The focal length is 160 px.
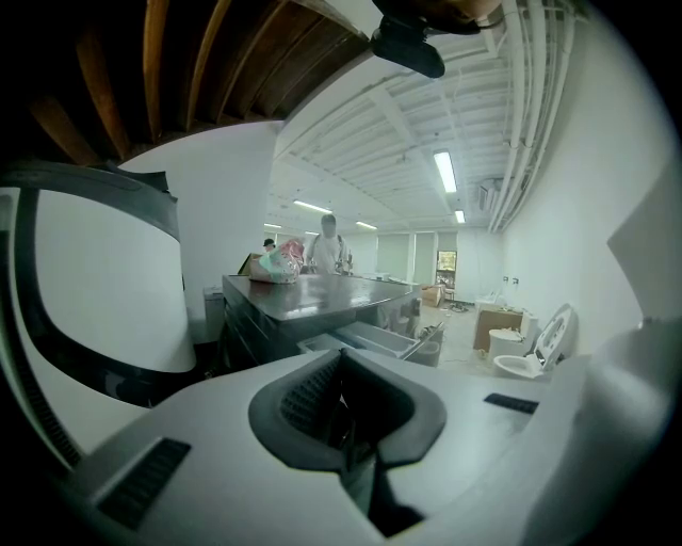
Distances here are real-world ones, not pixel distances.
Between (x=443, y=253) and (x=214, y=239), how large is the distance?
521.6cm

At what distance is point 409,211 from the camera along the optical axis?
400.2 centimetres

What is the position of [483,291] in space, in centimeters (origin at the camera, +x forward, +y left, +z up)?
(358.2, -396.3, -59.9)

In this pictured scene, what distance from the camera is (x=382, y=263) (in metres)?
4.98

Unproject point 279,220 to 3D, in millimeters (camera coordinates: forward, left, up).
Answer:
(4229, 1676, 1390)

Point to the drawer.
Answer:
[373, 342]

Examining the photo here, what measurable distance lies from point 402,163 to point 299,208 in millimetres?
3013

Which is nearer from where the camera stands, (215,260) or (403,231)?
(215,260)

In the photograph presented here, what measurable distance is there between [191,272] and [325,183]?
286.6 centimetres

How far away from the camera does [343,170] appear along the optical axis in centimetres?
265.6

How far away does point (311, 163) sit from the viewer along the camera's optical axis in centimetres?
251.3

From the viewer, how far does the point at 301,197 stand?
12.646 feet

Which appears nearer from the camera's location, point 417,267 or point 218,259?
point 218,259

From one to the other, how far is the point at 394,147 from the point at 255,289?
2529mm

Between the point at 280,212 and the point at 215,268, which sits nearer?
the point at 215,268

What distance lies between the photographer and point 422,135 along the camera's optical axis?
154.2 centimetres

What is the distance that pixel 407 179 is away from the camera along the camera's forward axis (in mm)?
2632

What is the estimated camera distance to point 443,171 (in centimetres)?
172.8
